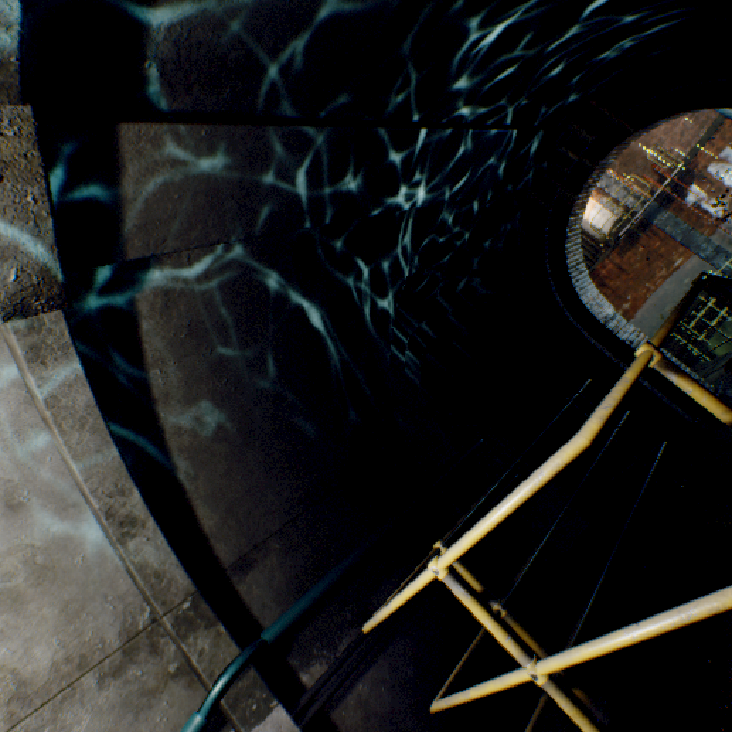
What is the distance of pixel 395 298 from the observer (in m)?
5.38

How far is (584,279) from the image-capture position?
7791mm

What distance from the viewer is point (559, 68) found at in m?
4.82

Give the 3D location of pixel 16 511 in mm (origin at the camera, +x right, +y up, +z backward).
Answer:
(-2149, -917, -2911)

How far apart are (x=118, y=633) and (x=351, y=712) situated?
1.73 metres

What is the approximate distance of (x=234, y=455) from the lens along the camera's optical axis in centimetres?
389

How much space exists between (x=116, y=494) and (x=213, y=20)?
2774 millimetres

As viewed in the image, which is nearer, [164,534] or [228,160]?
[228,160]

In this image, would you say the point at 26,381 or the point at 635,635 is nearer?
the point at 635,635

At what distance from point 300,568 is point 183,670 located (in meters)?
1.06

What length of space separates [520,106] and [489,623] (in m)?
5.41

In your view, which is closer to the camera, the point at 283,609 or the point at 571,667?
the point at 571,667

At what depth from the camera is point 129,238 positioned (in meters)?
2.87

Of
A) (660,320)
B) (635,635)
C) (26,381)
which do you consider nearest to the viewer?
(635,635)

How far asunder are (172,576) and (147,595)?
0.17m

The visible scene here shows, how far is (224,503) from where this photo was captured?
147 inches

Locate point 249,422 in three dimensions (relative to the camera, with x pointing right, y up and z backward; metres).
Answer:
(-1.00, -0.51, -4.03)

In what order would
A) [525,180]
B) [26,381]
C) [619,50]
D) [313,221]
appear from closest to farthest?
[26,381] < [313,221] < [619,50] < [525,180]

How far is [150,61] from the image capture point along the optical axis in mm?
2390

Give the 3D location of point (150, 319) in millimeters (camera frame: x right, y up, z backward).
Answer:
(-1504, 311, -3358)

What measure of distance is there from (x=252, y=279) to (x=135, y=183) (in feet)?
4.25

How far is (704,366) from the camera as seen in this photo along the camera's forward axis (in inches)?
438

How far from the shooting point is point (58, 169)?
237 cm
